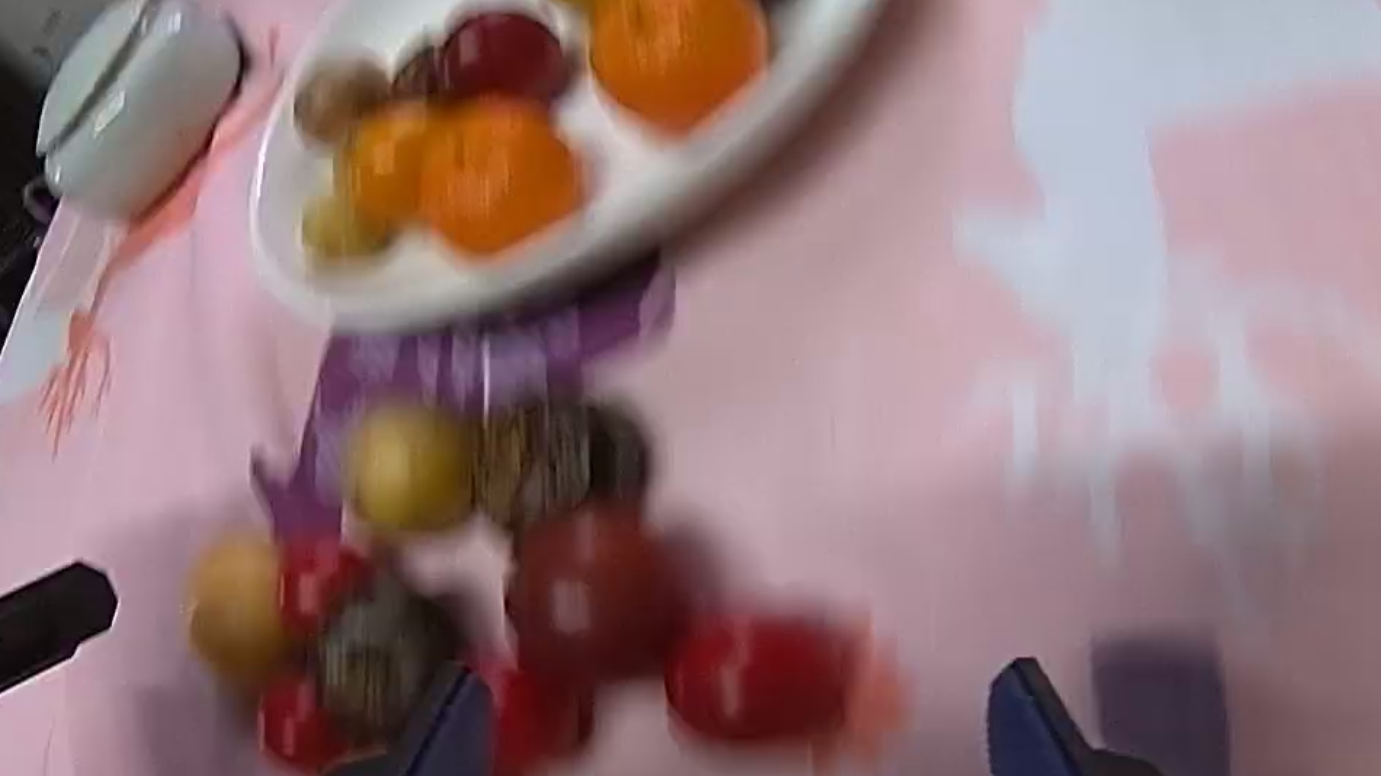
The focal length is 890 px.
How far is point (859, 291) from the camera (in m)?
0.199
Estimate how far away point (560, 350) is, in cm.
23.1
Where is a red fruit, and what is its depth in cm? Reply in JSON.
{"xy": [758, 676], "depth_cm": 15.4}
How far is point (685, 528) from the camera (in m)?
0.196
